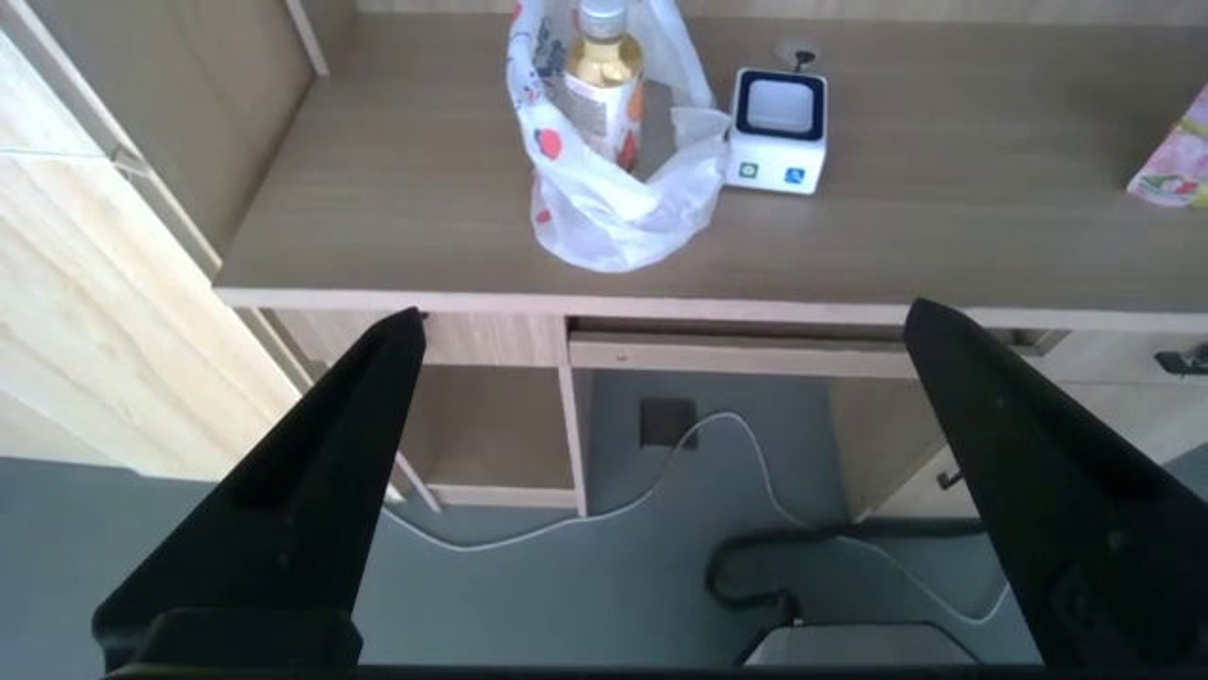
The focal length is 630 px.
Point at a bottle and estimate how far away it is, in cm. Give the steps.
Position in the image: (606, 53)
Opposite edges: (567, 85), (642, 85)
Size in the image = 642 - 567 = 75 px
True size ≈ 6.6 cm
Depth = focal length · true size / size in the image = 630 · 6.6 / 75 = 55.4 cm
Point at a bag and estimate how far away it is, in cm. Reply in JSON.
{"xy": [614, 223], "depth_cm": 51.6}
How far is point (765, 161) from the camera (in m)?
0.604
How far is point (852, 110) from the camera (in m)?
0.709
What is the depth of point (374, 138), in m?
0.679
